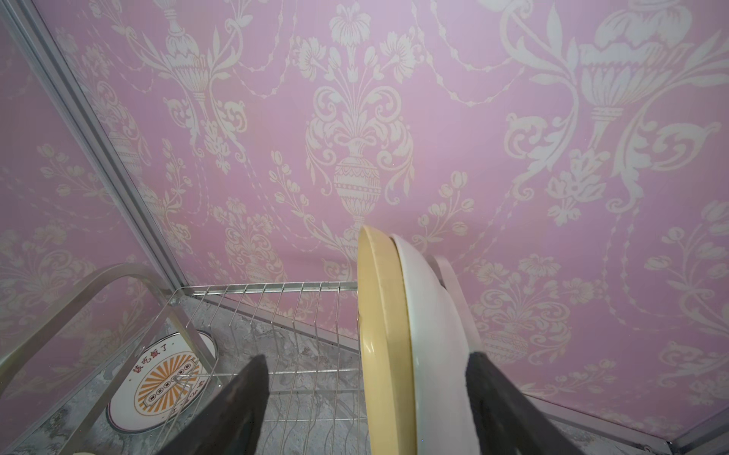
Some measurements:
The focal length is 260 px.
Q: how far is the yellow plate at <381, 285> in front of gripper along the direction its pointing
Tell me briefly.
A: 43 millimetres or so.
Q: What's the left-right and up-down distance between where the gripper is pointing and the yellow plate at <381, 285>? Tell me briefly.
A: 8 millimetres to the right and 1 millimetre up.
